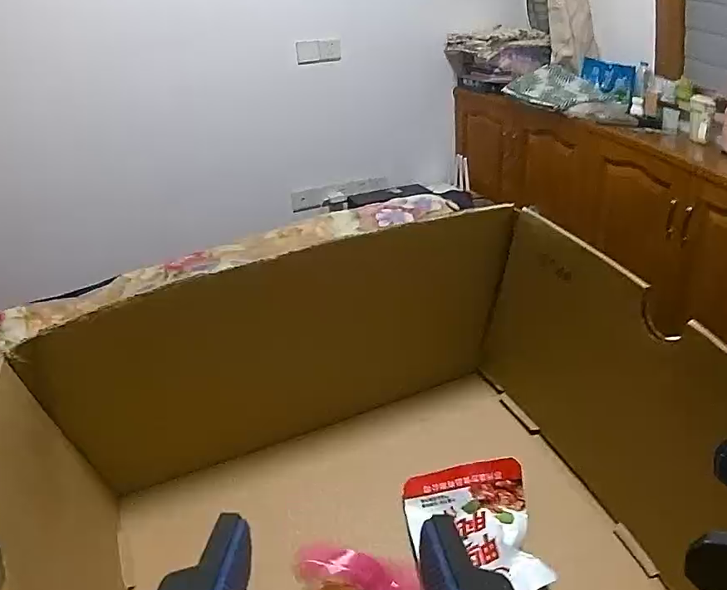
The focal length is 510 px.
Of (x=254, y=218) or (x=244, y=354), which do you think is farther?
(x=254, y=218)

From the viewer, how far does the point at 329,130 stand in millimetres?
1952

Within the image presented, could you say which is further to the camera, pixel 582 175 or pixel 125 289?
pixel 582 175

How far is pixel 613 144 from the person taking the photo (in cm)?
137.8

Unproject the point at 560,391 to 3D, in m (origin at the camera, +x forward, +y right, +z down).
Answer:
(0.285, 0.118, 0.054)

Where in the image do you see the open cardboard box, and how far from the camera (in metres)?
(257, 344), 0.271 metres

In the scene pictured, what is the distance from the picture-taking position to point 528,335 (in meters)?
0.305

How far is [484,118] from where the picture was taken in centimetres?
194.0

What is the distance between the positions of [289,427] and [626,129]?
1.528m

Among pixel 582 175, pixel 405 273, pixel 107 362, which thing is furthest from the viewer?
pixel 582 175

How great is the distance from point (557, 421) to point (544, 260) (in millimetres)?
97

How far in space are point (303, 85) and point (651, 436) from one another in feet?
6.095

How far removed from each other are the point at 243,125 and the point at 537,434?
5.761 ft

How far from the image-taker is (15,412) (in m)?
0.190

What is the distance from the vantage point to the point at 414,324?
12.23 inches

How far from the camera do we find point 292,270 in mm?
262

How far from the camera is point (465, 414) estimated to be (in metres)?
0.321

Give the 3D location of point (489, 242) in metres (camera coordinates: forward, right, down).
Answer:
(0.307, 0.077, -0.034)
